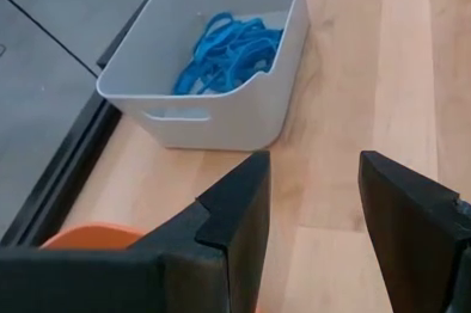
<question>How far to the left or right of where the gripper is pointing is the pale blue-grey basket at pixel (220, 121)?</question>
<answer>left by 5.7 centimetres</answer>
<question>How much farther forward along the approach axis is the pale blue-grey basket at pixel (220, 121) than the fingertips?</question>
<answer>about 16.9 centimetres</answer>
